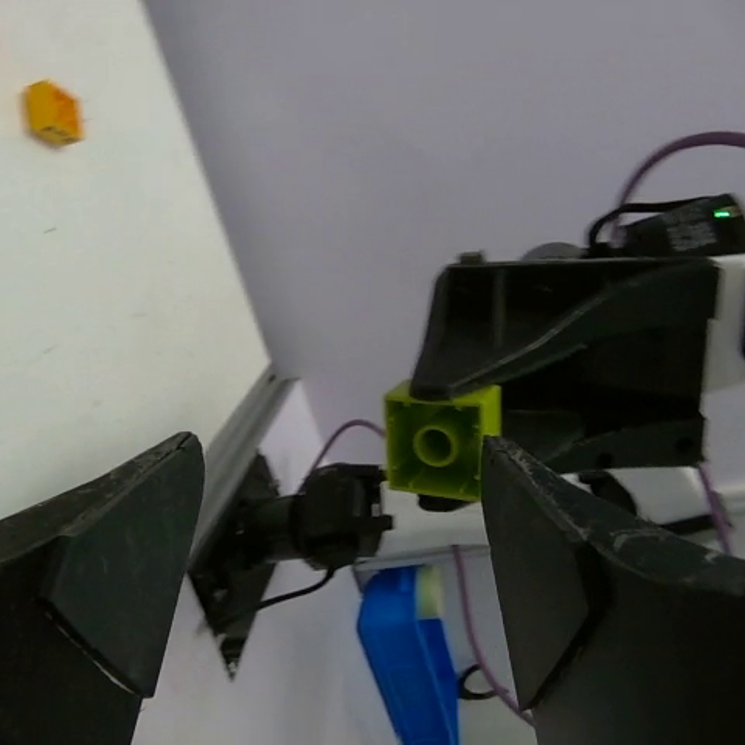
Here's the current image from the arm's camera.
Input: Which direction, right or left, would a camera pan that heads toward the orange brick at (51, 112)?
Output: left
Input: Suppose a pointer is wrongly resting on the held brick at (443, 441) instead of the orange brick at (51, 112). To fix it, should it slide left or right in the picture?
Output: left
Input: If a background remover erased everything farther away than the nearer of the orange brick at (51, 112) and the held brick at (443, 441), would the orange brick at (51, 112) be erased?
Output: yes
